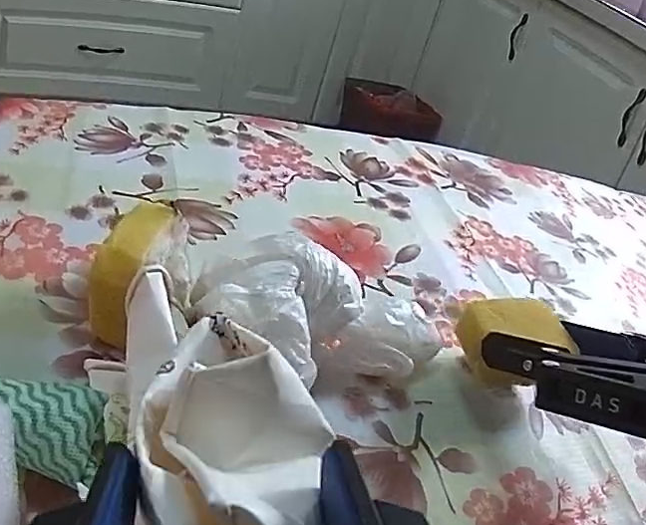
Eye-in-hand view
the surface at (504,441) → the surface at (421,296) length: 117mm
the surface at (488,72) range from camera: 1533mm
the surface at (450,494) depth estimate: 277mm
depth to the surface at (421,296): 399mm
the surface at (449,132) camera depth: 1705mm
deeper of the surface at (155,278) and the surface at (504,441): The surface at (504,441)
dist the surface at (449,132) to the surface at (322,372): 1510mm
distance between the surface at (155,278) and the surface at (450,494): 171mm
